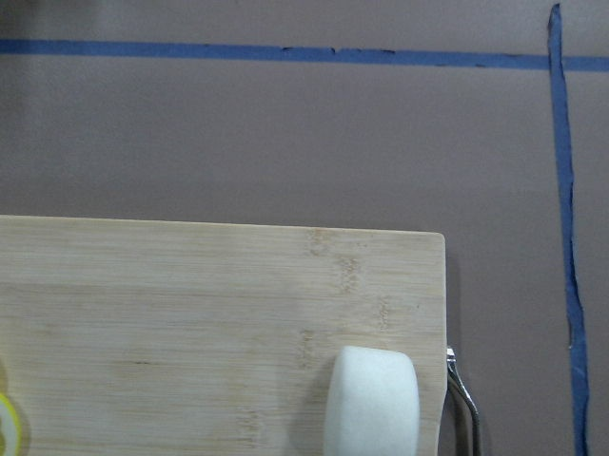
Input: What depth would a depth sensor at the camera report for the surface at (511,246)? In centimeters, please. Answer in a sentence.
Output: Its depth is about 24.9 centimeters.
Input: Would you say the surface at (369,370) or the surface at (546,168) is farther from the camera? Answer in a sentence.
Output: The surface at (546,168), it's more distant.
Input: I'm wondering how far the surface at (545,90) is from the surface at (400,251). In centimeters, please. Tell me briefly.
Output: Estimated: 13.8 centimeters.
